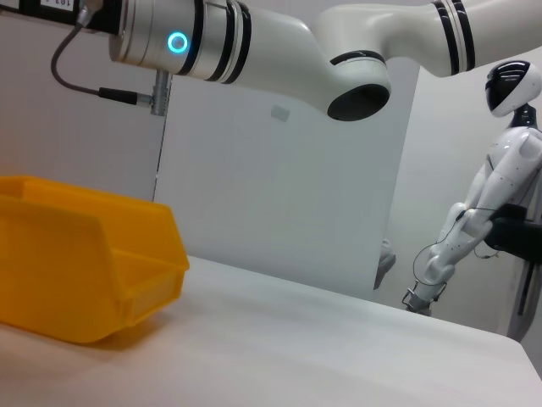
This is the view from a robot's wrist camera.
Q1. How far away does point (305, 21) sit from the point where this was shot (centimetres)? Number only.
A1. 81.3

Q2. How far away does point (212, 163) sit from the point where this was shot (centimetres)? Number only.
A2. 86.4

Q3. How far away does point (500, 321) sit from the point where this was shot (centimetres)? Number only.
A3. 210.5

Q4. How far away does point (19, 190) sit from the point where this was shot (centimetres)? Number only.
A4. 57.5

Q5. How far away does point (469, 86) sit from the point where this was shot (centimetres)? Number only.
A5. 220.5

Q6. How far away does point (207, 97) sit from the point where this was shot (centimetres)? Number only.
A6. 85.7

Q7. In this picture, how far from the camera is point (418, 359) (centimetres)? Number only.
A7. 57.0

